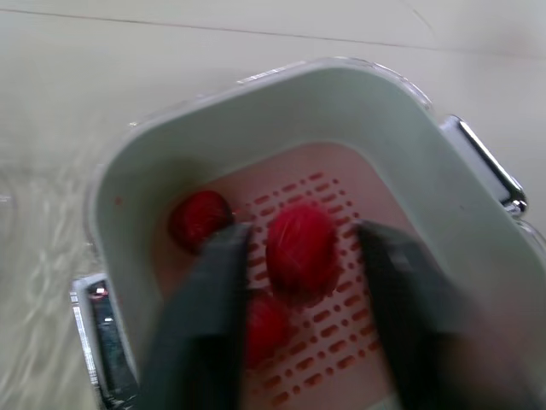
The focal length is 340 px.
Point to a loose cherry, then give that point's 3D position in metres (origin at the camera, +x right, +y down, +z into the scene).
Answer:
[301, 249], at (0.008, 0.011, 0.089)

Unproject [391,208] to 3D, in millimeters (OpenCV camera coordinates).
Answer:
(65, 1, 184)

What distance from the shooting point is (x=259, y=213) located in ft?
0.582

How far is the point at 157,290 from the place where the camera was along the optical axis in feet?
0.544

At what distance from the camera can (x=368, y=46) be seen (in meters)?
0.258

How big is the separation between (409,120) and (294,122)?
52 millimetres

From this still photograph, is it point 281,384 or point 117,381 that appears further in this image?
point 281,384

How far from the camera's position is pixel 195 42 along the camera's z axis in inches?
10.19

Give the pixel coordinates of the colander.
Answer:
(341,300)

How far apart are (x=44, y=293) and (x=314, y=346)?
0.146 meters

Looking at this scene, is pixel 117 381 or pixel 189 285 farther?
pixel 117 381

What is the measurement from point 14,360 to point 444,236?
222 mm

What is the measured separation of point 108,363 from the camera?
105 millimetres

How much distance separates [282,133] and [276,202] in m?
0.037

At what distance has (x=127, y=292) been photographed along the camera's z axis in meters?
0.125

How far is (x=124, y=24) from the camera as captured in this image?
266mm

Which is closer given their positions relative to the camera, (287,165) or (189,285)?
(189,285)

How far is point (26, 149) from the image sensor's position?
21.2cm

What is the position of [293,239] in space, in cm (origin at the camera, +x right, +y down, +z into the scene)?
(0.6, 0.8, 8.8)
